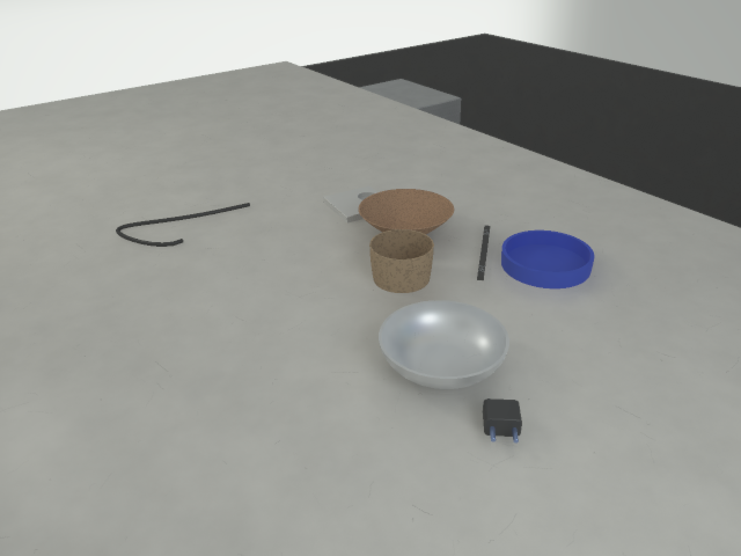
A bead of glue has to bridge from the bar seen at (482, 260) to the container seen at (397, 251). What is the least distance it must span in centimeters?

5.7 centimetres

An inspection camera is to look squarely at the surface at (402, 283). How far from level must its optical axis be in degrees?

6°

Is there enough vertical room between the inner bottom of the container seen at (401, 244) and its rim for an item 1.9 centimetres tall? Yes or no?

yes

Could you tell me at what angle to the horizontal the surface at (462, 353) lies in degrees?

1°

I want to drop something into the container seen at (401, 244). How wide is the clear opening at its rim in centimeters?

7.4 centimetres

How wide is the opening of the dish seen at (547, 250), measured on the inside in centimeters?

10.3 centimetres

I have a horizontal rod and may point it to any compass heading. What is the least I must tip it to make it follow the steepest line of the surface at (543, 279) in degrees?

89°

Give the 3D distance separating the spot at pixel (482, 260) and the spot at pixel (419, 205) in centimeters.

14.7 centimetres

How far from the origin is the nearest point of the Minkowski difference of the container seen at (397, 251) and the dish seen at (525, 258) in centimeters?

9.2 centimetres

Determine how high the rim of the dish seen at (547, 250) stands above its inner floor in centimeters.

1.9 centimetres

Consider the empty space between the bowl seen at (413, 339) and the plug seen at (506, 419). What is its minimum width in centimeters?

1.9 centimetres

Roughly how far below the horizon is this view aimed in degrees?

32°

